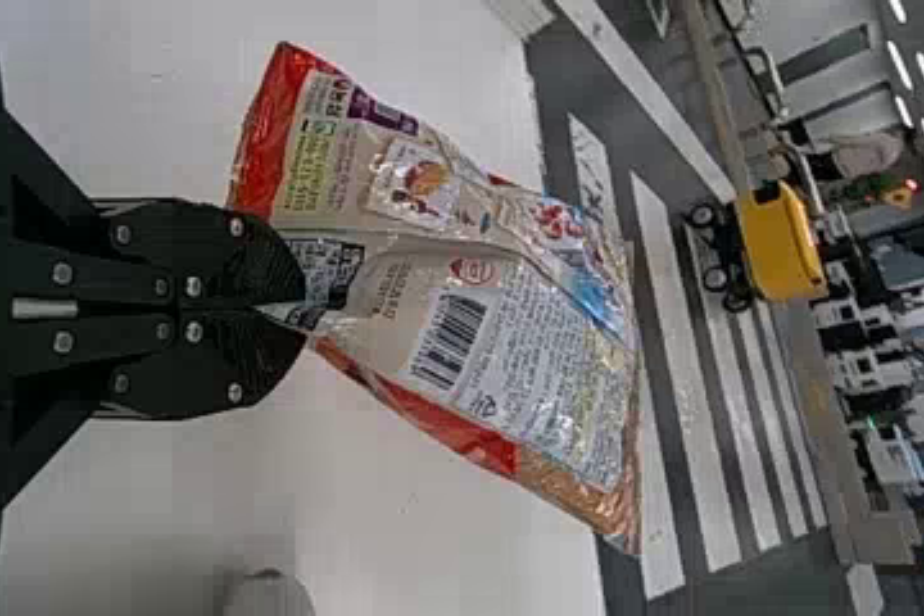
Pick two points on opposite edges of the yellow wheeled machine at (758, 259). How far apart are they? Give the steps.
True size ≈ 75.2 cm
Endpoints: (744, 196), (768, 298)
Size in the image = √((768 - 744)² + (298 - 196)²) = 105 px
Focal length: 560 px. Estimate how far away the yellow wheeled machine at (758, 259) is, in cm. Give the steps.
Distance = focal length × true size / size in the image = 560 × 75.2 / 105 = 401.1 cm
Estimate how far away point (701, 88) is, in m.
6.46
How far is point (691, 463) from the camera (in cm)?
281.8
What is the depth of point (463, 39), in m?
0.56
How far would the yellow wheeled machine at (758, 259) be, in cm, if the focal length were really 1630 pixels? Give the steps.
Distance = focal length × true size / size in the image = 1630 × 75.2 / 105 = 1167.4 cm
